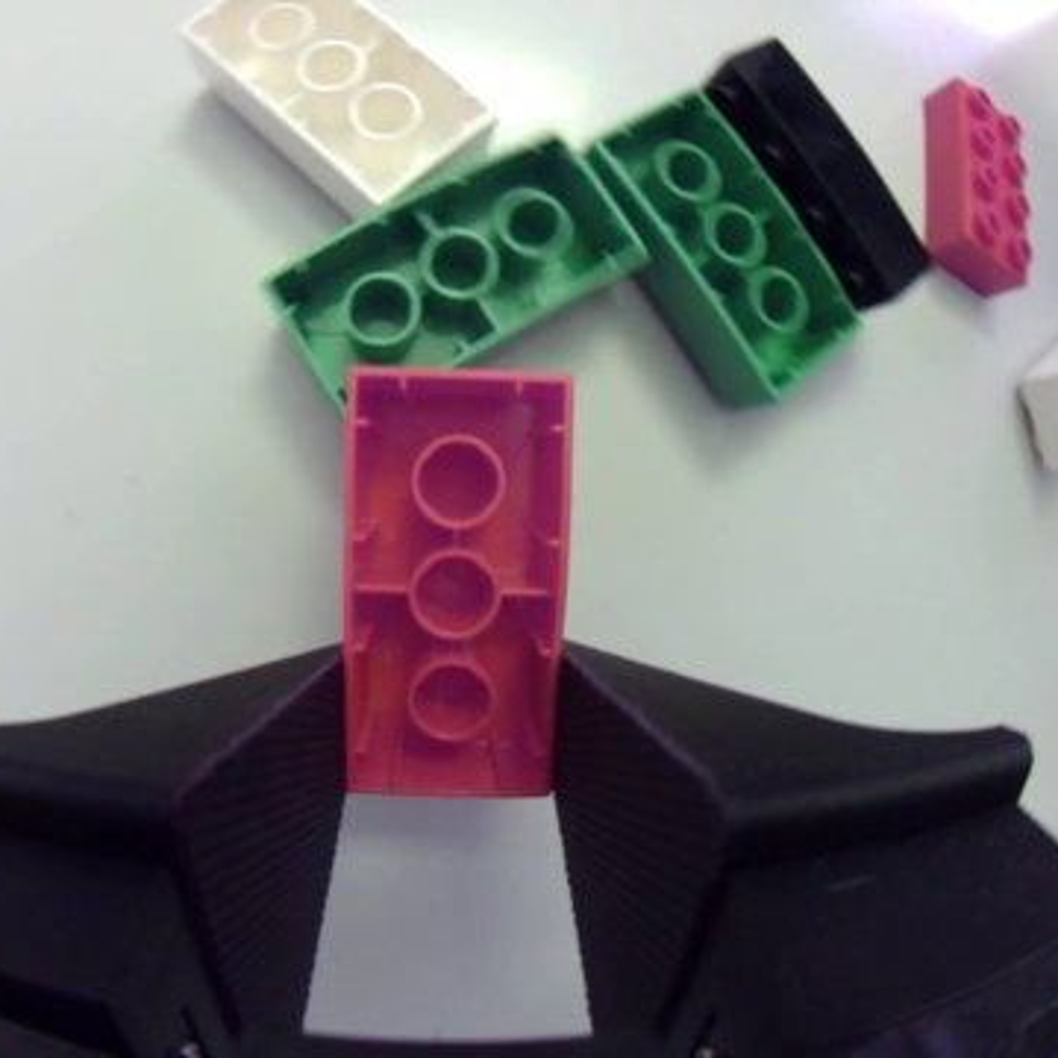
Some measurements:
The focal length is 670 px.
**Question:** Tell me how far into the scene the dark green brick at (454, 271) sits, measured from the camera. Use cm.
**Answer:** 11.8 cm.

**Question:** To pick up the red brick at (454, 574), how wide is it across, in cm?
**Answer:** 3.2 cm.

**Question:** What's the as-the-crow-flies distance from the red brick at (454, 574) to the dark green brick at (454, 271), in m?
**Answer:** 0.056 m.

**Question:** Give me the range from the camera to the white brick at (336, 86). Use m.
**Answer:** 0.114 m.

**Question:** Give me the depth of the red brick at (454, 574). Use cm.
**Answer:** 9.6 cm.

